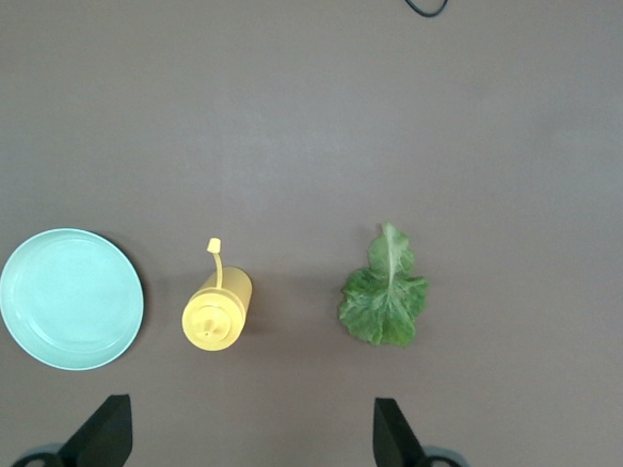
[request] Which horizontal direction in the image must a gripper holding the leaf near (380, 308) go to deliver it to the yellow squeeze bottle near (213, 317), right or left?
[reply] Left.
[request] If this image had been mistakenly mirrored left-to-right, on which side of the yellow squeeze bottle near (213, 317) would the leaf near (380, 308) appear, right or left?
[reply] Left.
